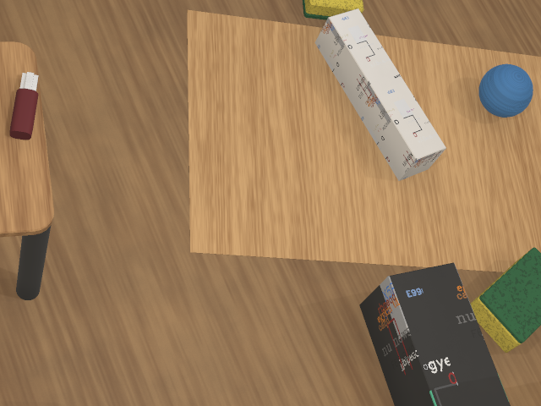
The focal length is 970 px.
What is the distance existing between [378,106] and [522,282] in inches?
8.71

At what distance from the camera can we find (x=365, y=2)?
1071 mm

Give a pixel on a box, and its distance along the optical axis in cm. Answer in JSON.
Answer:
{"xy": [379, 95], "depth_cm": 95.7}

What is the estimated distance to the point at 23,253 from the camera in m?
0.740

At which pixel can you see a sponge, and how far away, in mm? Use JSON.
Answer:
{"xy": [521, 300], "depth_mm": 908}

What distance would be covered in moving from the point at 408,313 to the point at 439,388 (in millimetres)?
68

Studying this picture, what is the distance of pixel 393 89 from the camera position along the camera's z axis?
966 mm

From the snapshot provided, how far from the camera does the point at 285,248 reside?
2.971ft

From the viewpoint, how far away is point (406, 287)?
0.836m

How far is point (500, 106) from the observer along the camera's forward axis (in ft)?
3.316

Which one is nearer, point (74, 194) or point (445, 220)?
point (74, 194)

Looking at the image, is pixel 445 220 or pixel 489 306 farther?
pixel 445 220

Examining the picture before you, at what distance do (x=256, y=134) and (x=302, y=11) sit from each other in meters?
0.170

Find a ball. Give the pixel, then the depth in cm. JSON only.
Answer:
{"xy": [505, 90], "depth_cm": 100.2}

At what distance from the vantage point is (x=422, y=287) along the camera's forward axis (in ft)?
2.759

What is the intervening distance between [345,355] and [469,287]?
155mm

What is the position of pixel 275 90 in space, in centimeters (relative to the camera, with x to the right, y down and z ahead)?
(0.6, -11.5, 98.4)

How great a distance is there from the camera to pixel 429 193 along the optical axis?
0.978 meters

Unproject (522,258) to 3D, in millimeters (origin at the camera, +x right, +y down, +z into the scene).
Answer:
(244, 54, 931)
